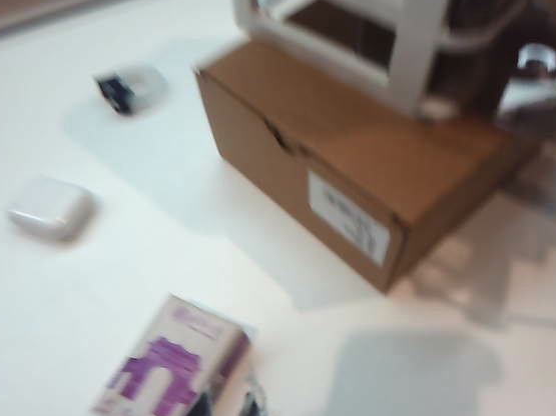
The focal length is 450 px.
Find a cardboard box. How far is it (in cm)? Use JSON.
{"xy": [346, 168], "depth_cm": 23.6}
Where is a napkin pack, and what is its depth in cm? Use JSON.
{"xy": [169, 368], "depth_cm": 24.7}
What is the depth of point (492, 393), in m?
0.26
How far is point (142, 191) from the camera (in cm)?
35.1
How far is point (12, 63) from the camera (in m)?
0.45
